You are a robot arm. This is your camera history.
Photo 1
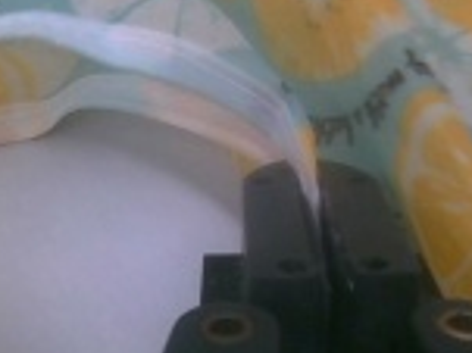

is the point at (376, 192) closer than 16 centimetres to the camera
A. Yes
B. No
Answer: A.
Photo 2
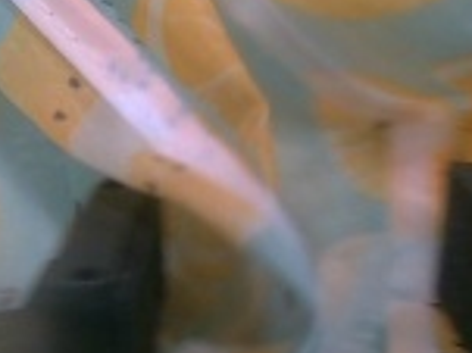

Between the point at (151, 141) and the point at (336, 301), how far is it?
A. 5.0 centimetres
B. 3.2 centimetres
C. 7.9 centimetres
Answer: B.
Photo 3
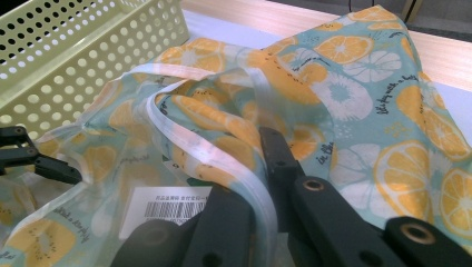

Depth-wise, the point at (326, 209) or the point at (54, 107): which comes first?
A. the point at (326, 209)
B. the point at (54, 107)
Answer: A.
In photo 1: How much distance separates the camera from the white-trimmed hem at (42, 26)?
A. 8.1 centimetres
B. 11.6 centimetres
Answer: B.
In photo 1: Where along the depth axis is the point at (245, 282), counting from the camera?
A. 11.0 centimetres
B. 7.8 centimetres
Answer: B.
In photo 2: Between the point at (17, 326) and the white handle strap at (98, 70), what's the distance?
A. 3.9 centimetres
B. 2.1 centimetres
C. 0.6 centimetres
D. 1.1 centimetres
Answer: A.
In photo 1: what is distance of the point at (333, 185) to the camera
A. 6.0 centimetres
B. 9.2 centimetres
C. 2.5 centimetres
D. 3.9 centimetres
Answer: B.
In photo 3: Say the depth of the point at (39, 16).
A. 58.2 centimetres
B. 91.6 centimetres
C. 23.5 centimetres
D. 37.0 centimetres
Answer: D.
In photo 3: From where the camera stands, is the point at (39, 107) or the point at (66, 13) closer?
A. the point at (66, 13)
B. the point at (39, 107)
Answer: B.
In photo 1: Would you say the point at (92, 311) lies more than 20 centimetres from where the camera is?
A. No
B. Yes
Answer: A.
